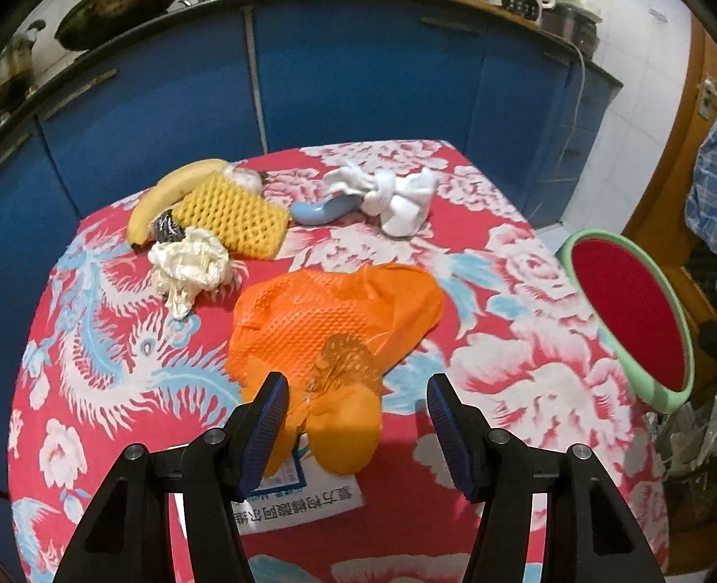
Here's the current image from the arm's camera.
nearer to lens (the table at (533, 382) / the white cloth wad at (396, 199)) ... the table
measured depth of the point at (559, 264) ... 219 millimetres
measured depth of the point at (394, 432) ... 140 millimetres
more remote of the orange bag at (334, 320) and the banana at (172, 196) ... the banana
